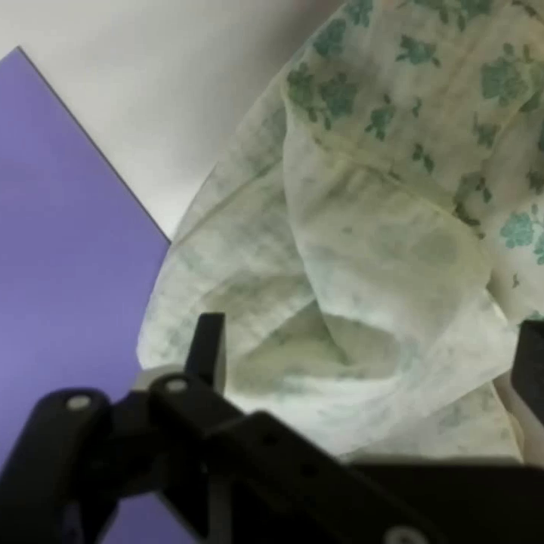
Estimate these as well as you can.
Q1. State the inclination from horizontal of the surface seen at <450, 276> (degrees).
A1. 28

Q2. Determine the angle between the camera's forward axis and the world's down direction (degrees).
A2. 20

